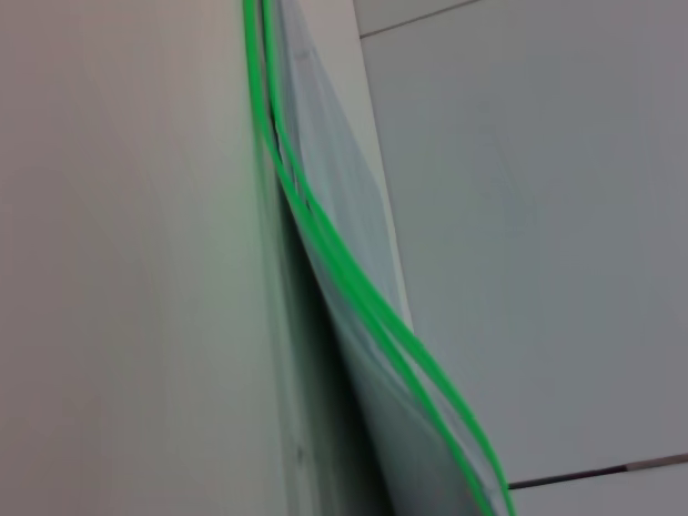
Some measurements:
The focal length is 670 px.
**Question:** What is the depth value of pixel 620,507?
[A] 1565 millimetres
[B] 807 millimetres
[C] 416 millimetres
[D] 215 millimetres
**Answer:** C

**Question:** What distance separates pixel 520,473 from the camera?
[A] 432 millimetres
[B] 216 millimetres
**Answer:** A

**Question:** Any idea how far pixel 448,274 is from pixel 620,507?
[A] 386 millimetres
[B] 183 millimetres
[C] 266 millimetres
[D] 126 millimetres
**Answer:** B

